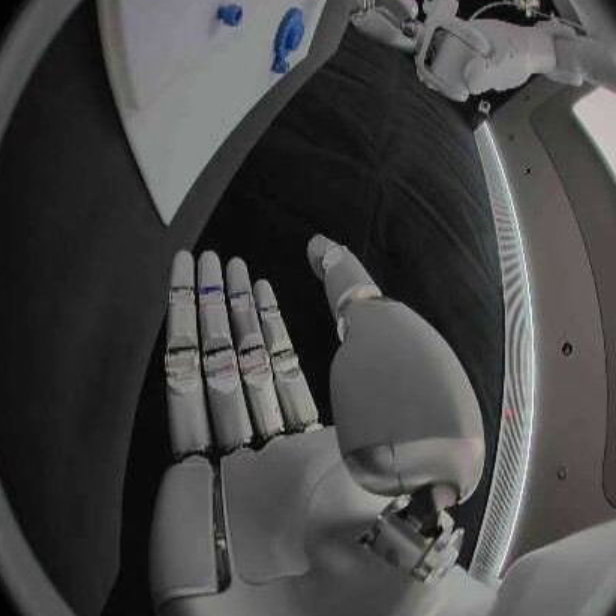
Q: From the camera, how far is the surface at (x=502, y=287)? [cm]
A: Its depth is about 154.7 cm.
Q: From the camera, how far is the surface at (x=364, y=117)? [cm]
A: Its depth is about 111.1 cm.
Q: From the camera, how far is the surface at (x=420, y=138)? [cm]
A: Its depth is about 138.7 cm.
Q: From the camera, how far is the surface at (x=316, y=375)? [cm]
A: Its depth is about 67.8 cm.
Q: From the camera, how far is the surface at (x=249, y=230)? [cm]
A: Its depth is about 69.2 cm.
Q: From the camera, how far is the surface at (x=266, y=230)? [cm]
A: Its depth is about 71.5 cm.
